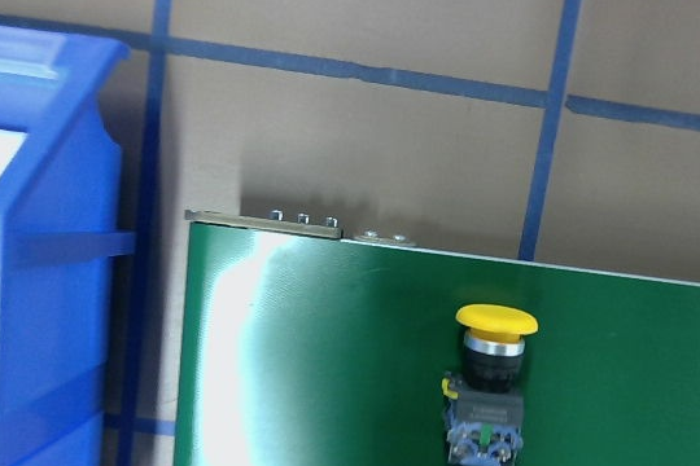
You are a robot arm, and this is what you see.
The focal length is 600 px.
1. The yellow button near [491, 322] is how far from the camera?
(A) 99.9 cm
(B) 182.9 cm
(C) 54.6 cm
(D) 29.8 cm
D
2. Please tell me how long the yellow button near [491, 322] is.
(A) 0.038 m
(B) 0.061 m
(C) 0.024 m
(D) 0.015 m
A
